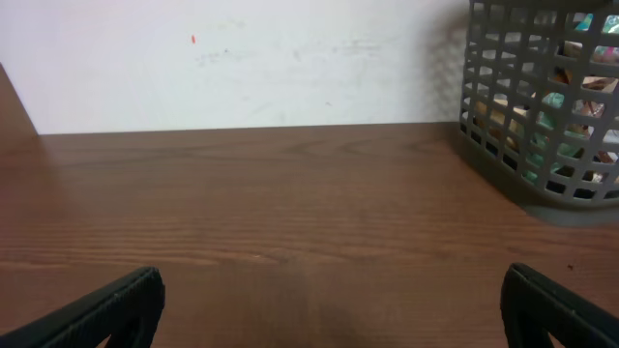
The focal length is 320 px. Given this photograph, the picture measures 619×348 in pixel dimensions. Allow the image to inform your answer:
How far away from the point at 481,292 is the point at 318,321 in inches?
5.90

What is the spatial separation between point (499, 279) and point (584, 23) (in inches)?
9.32

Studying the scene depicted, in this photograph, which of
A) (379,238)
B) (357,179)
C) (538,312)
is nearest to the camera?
(538,312)

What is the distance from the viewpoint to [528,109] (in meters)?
0.334

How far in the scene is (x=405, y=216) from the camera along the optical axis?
37.7cm

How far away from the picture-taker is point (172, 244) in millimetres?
349

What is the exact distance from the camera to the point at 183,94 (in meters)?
0.587

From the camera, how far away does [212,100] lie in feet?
1.945

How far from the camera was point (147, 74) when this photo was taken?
568mm

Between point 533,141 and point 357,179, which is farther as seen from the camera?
point 357,179

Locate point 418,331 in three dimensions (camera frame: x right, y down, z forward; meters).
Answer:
(0.087, 0.128, 0.254)

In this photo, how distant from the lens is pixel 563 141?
302mm

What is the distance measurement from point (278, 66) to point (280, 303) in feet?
1.373

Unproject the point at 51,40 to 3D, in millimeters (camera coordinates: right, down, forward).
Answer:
(-449, -232, 537)

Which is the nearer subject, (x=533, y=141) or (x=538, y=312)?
(x=538, y=312)

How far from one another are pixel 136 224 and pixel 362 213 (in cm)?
27.5

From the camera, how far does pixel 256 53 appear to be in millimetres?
550

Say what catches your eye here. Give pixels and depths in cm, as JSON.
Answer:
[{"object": "white wall", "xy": [243, 58], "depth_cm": 55.4}]
